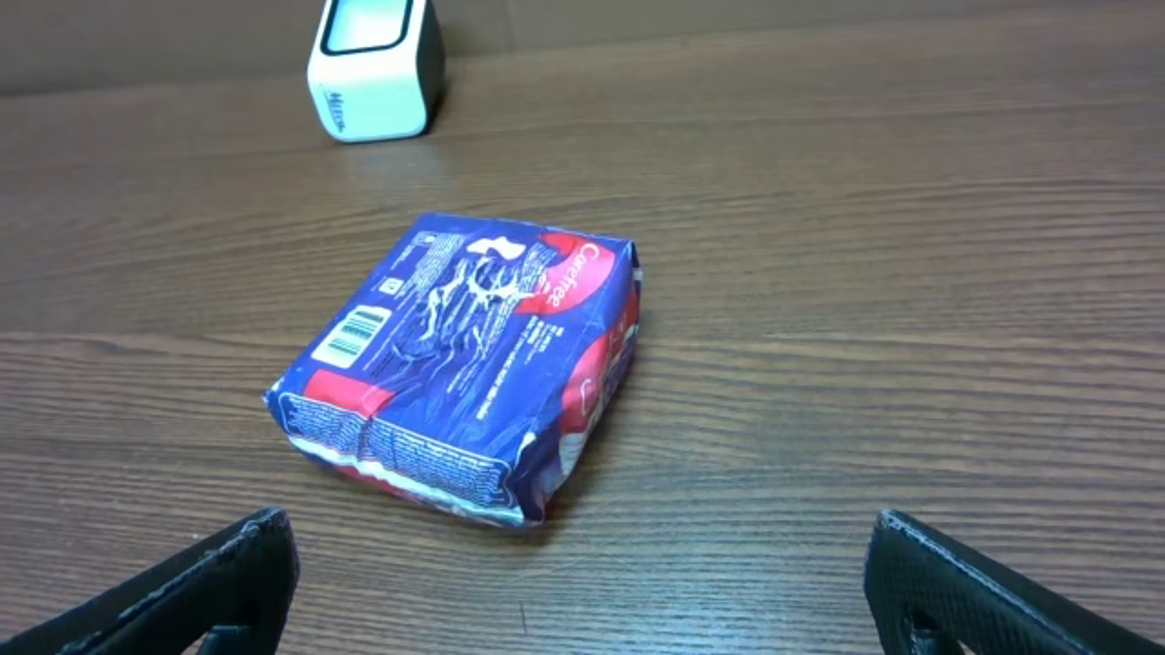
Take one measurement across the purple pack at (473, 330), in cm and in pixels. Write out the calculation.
Physical size ≈ 13.0 cm
Edge pixels: (388, 489), (531, 225)
Size in the image = √((531 − 388)² + (489 − 225)²) = 300 px
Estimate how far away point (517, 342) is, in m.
0.23
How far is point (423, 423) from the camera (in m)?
0.21
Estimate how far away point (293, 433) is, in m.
0.24
